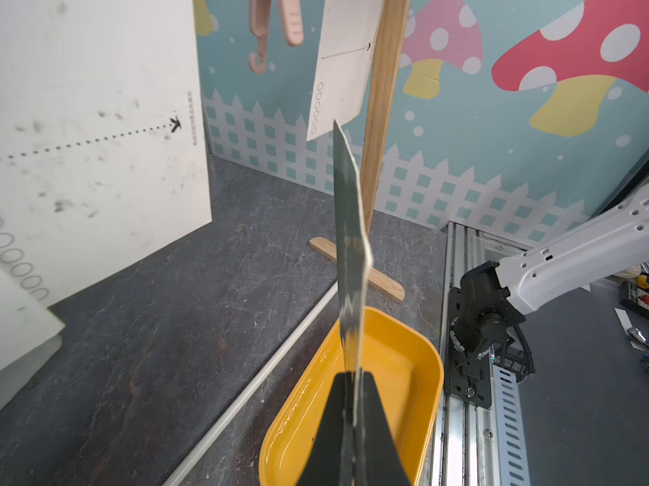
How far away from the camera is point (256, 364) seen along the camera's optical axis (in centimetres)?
42.2

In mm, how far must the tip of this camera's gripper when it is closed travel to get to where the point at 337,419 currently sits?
25

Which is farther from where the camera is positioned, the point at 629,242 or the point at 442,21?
the point at 442,21

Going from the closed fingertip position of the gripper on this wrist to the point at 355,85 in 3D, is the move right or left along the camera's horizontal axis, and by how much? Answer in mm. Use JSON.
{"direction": "right", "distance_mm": 24}

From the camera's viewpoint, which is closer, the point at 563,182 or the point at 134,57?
the point at 134,57

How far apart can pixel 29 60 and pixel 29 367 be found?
1.402ft

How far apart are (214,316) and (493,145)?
24.24 inches

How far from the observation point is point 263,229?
0.615 metres

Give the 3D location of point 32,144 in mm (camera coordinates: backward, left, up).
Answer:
(-110, 106, 34)

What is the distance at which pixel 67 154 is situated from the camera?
4.69 inches

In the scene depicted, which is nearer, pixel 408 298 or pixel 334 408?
pixel 334 408

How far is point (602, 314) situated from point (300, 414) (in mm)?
627

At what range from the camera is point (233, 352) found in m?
0.432

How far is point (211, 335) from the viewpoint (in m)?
0.447

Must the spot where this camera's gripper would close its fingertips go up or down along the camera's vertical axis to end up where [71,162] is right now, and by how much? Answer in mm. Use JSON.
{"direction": "up", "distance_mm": 79}

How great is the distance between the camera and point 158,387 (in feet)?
1.297

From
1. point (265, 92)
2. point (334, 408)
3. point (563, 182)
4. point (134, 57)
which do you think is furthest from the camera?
point (265, 92)

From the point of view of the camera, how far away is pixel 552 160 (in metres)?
0.502

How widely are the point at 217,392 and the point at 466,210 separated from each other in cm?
61.9

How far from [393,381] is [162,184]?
39.0 cm

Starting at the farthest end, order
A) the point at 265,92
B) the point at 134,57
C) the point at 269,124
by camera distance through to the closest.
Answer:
the point at 269,124 → the point at 265,92 → the point at 134,57

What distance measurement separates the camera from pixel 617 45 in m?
0.373

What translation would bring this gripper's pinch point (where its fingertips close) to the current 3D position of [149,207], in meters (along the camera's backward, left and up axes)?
(-0.062, 0.104, 0.066)

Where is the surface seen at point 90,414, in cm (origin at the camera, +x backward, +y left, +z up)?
(-37.2, 28.5, -19.8)

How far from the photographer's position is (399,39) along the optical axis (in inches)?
10.32

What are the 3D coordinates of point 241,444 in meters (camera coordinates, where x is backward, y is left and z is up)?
(-0.356, 0.100, -0.235)

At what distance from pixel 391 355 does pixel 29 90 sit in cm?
44.8
